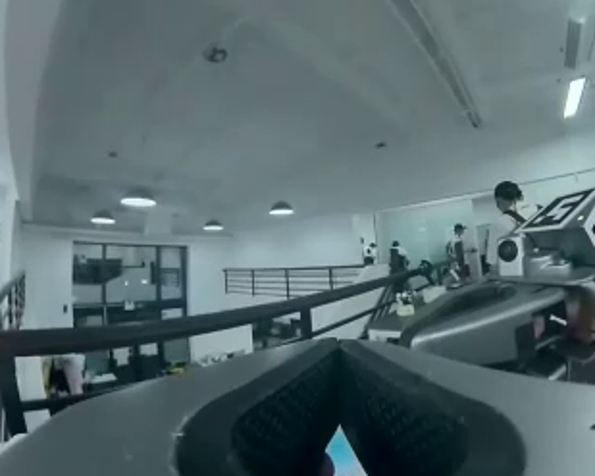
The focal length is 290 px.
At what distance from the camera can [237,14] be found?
2.173 metres

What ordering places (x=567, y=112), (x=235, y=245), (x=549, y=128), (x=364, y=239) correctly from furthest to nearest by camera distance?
(x=235, y=245) > (x=364, y=239) > (x=549, y=128) > (x=567, y=112)

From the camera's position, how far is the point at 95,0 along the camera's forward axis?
1.774 m

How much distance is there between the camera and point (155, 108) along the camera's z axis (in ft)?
11.547

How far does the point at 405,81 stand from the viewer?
10.755 ft

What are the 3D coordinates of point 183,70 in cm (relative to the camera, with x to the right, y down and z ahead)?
(-131.9, -182.9, 283.9)

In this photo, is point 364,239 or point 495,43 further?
point 364,239

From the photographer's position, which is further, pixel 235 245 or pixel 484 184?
pixel 235 245

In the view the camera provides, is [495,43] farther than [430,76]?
No

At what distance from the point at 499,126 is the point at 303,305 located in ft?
16.382

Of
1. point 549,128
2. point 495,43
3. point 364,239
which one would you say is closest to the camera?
point 495,43

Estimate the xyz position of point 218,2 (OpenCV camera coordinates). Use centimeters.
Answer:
(-74.6, -201.6, 201.9)

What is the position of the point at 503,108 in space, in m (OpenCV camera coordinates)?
(3.415, -2.050, 3.813)

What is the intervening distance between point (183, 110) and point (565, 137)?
6.136 metres

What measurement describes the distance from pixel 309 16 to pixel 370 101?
5.927 ft

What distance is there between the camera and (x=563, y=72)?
8.531 ft

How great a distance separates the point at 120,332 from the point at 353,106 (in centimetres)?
397.1

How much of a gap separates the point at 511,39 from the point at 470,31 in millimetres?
581

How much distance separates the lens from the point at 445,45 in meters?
2.398

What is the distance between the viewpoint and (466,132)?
4.648 m

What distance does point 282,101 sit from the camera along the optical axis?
3649 millimetres

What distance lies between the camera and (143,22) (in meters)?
2.128

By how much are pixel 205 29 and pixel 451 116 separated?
3.989 meters
